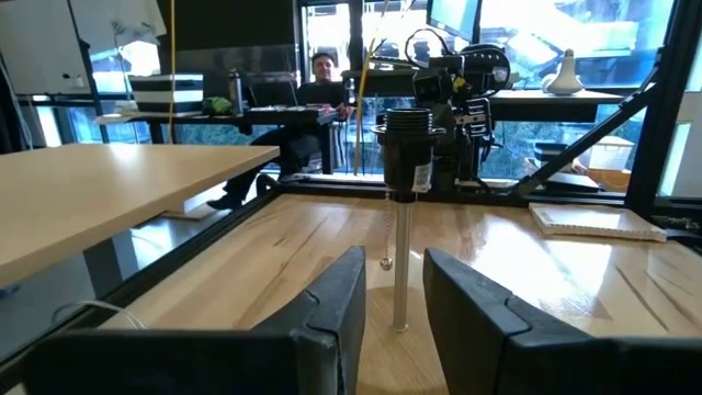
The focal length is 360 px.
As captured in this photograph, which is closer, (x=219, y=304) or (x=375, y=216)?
(x=219, y=304)

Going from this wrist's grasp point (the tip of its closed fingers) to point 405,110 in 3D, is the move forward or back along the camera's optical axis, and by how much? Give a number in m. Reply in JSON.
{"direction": "forward", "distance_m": 0.142}

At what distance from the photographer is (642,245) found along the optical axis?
1.839ft

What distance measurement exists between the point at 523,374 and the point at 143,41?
4.471 metres

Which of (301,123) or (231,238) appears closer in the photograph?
(231,238)

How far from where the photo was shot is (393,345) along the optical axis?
1.014ft

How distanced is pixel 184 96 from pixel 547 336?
2585 mm

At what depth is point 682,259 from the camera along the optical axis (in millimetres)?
512

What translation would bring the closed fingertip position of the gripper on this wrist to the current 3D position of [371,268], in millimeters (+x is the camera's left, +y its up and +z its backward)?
(-14, -75, -391)

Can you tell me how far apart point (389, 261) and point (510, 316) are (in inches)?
17.91

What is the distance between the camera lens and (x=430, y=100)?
0.591 meters

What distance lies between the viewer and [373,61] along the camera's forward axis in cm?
109.9

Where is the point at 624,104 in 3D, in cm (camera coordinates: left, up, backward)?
(-49.4, 17.7, -64.3)

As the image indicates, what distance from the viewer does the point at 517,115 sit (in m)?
1.003

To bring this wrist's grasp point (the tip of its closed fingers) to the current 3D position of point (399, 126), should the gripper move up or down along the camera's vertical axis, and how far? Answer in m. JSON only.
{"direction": "up", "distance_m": 0.071}

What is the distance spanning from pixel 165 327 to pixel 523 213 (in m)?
0.638

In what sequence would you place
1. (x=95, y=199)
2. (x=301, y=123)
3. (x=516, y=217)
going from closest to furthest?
1. (x=95, y=199)
2. (x=516, y=217)
3. (x=301, y=123)

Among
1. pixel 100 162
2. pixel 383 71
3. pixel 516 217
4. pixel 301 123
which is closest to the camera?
pixel 516 217

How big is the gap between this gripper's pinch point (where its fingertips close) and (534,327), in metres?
0.054

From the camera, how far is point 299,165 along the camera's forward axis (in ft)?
7.846

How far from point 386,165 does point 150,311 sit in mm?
338

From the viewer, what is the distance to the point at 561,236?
0.596 m

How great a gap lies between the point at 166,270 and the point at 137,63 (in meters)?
3.984

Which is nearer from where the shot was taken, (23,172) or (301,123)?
(23,172)

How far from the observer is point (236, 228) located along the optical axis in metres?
0.644

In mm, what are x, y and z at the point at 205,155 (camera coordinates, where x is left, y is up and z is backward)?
(391, 122, -933)

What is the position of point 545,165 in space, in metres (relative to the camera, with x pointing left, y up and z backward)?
(-0.382, 0.072, -0.705)
